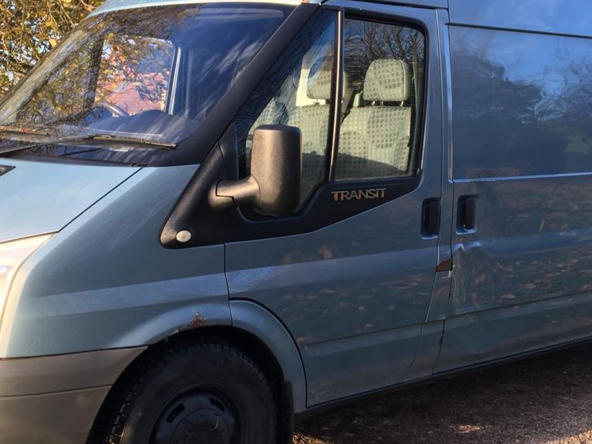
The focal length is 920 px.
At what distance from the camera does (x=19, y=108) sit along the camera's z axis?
460 cm

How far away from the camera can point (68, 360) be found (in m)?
3.38

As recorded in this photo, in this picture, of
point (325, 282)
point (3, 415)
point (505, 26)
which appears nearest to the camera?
point (3, 415)

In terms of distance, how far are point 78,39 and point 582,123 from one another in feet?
9.27

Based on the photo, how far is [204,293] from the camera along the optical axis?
12.1 feet

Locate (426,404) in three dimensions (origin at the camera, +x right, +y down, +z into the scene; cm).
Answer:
(82, 114, 575)

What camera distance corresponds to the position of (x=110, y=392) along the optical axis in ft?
11.6

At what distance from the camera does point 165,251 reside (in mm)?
3593

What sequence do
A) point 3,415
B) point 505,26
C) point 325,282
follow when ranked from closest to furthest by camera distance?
point 3,415 → point 325,282 → point 505,26

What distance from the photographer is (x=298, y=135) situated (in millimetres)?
3550

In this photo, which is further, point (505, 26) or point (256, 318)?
point (505, 26)

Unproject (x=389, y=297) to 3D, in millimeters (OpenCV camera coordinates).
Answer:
(441, 359, 4381)

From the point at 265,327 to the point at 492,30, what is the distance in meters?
2.03

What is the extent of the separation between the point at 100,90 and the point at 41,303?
1377 millimetres

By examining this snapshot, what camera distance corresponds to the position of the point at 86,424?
347cm

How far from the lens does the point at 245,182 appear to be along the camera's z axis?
3.66 meters

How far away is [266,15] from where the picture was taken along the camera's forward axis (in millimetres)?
4073

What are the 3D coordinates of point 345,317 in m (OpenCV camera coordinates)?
(0.23, 0.44, 4.23)

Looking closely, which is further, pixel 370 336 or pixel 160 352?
pixel 370 336

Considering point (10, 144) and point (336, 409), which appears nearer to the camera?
point (10, 144)

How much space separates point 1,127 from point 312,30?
5.31ft

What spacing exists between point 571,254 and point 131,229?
2856mm

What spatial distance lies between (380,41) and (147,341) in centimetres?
179
